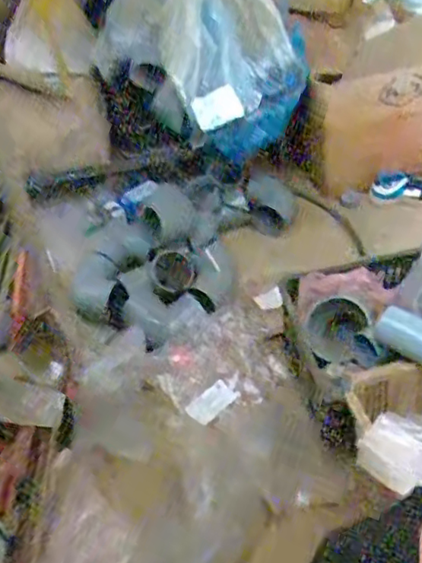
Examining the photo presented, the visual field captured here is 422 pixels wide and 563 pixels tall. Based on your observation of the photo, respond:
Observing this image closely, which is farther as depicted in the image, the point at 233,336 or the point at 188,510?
the point at 233,336

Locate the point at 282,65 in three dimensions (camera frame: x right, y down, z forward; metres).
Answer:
(0.169, -0.511, 1.357)

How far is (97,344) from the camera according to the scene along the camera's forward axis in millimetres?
1169

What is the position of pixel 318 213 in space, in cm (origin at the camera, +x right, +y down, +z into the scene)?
(28.1, -17.7, 150.6)

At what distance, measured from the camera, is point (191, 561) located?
936 millimetres

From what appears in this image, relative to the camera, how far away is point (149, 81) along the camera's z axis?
4.624ft

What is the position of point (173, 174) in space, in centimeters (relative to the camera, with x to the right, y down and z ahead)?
(-9.7, -28.1, 153.4)

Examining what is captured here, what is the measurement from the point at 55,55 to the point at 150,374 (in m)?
0.886

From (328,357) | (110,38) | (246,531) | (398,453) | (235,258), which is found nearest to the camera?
(398,453)

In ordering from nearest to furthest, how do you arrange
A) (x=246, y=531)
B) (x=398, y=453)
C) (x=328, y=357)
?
(x=398, y=453)
(x=246, y=531)
(x=328, y=357)

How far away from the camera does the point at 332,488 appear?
944mm

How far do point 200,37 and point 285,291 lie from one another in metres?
0.613

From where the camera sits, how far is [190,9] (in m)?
1.279

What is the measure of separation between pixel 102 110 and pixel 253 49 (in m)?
0.413

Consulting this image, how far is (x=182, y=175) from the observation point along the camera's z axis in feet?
5.026

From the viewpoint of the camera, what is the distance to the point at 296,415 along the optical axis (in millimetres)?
1073

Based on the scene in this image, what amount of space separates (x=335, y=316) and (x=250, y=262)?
0.567m

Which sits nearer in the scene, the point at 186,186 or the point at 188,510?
the point at 188,510

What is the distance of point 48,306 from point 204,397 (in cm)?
35.0

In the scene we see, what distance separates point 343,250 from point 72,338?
2.429 feet

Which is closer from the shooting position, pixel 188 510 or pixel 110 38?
pixel 188 510

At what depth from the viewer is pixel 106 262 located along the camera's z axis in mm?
1479

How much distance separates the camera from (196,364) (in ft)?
3.981
